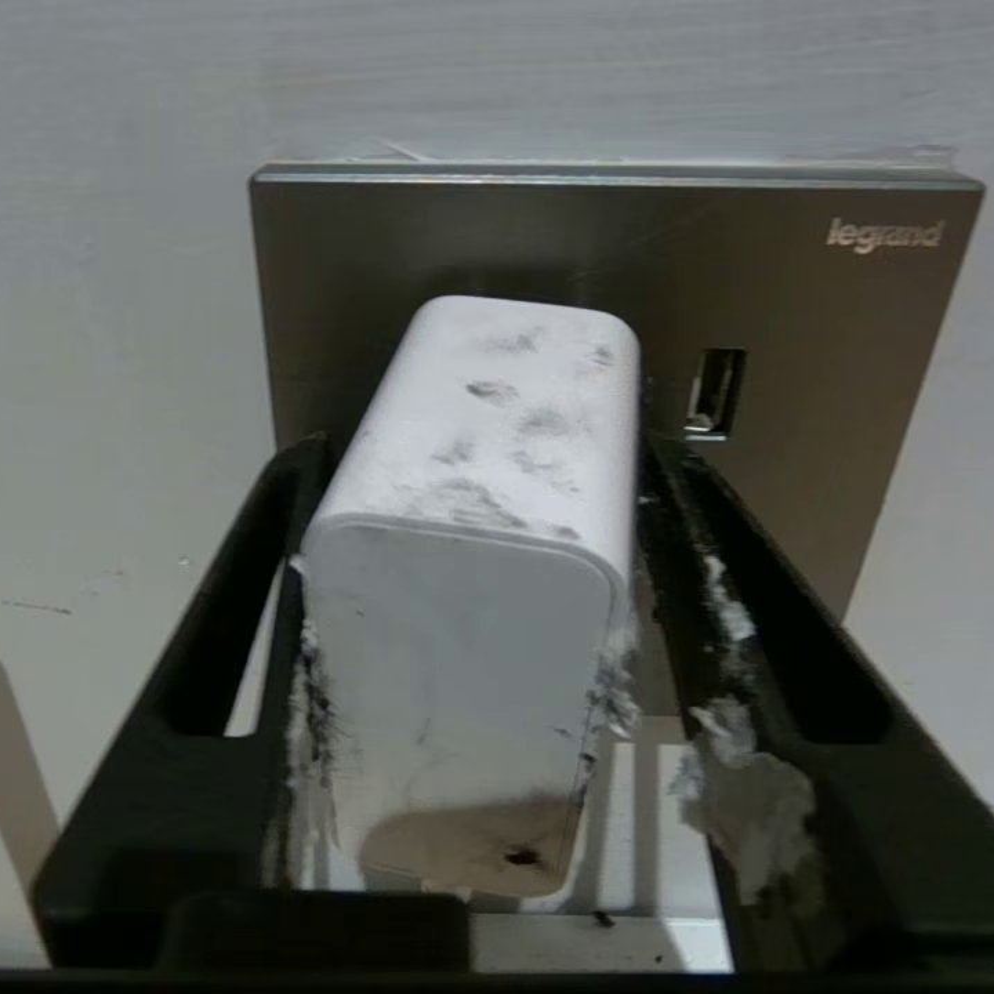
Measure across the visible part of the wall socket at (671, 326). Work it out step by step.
Physical size ≈ 9.2 cm
Endpoints: (250, 201), (916, 400)
Size in pixels = √((916 - 250)² + (400 - 201)²) = 695 px
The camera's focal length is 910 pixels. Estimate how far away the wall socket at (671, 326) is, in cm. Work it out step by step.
Distance = focal length × physical size / size in pixels = 910 × 9.2 / 695 = 12.0 cm
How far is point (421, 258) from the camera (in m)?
0.12
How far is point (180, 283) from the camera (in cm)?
12.7
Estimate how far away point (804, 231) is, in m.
0.11
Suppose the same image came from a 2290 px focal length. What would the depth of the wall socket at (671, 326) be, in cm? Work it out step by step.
Distance = focal length × physical size / size in pixels = 2290 × 9.2 / 695 = 30.3 cm
